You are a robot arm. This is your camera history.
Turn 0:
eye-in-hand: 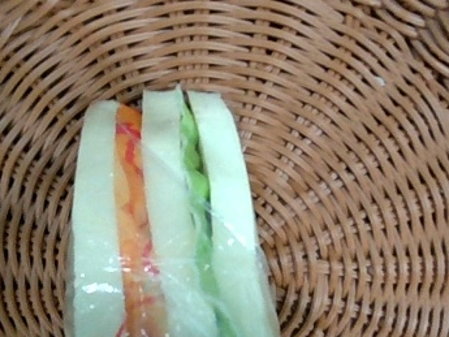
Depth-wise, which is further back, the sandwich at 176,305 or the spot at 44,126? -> The spot at 44,126.
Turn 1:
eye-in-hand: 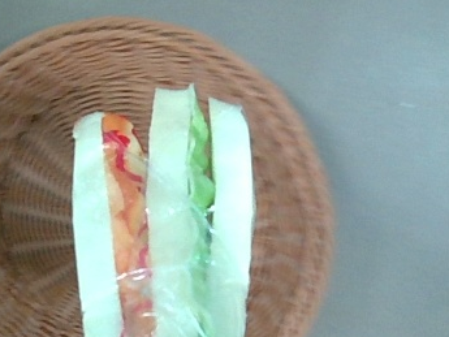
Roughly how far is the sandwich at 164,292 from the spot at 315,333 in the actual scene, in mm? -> About 305 mm.
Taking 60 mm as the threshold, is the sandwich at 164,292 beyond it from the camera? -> Yes.
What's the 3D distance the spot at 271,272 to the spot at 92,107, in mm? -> About 181 mm.
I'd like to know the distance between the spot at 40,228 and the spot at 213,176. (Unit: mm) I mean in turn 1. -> About 284 mm.
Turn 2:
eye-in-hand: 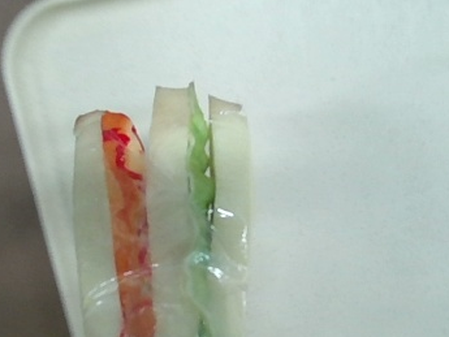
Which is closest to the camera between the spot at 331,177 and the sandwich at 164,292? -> The sandwich at 164,292.
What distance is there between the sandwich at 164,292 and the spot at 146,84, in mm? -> About 151 mm.
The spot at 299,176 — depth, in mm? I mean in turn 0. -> About 185 mm.
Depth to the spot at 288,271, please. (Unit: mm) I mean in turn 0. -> About 186 mm.
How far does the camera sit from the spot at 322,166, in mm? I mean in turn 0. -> About 184 mm.
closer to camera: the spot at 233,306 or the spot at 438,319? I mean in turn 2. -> The spot at 233,306.
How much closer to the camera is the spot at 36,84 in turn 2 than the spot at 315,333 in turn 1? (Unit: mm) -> 146 mm.
